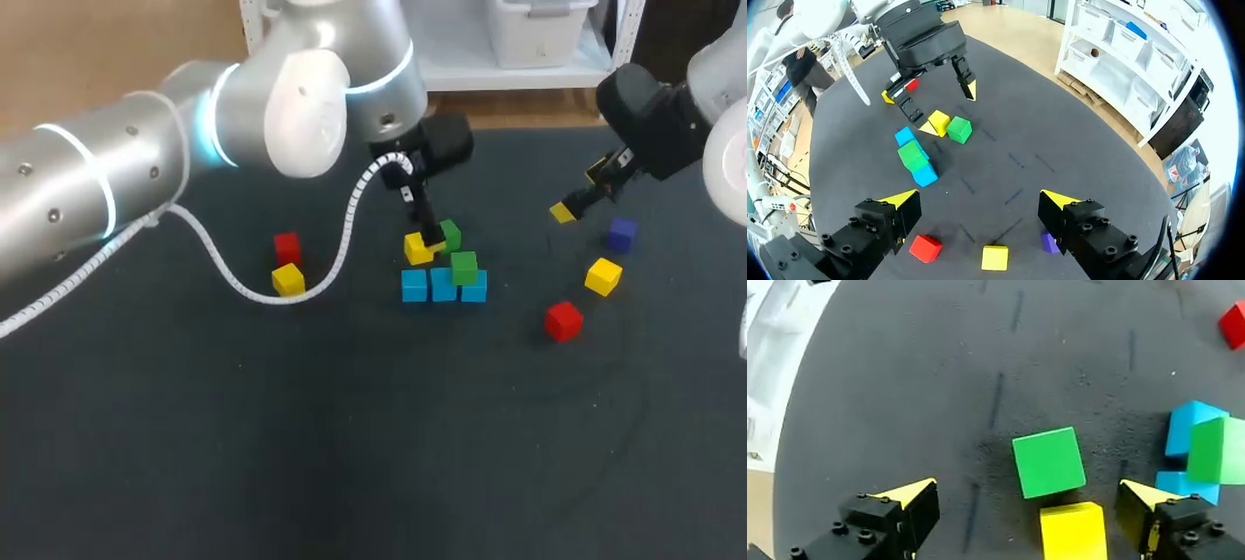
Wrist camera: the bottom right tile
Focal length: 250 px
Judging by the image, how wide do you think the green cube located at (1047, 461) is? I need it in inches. 1.2
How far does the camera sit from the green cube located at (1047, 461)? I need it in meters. 0.113
